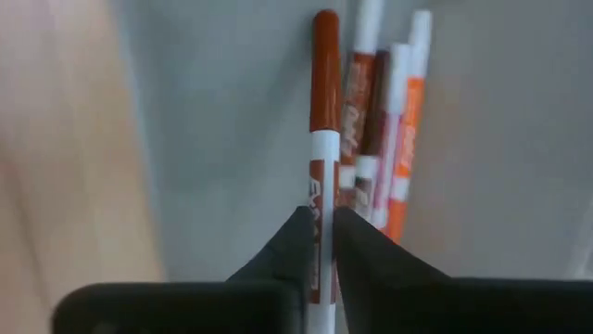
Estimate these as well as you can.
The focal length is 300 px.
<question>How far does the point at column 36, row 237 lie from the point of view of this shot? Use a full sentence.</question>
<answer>Measured from the camera, the point at column 36, row 237 is 0.107 m away.</answer>
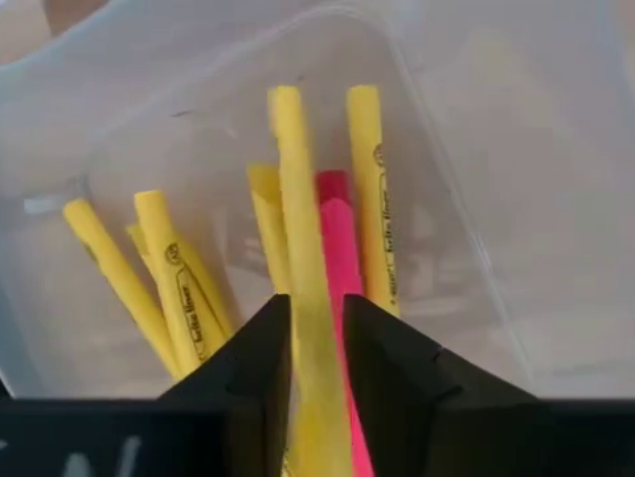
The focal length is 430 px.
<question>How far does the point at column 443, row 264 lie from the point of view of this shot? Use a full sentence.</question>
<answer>Measured from the camera, the point at column 443, row 264 is 0.141 m away.</answer>
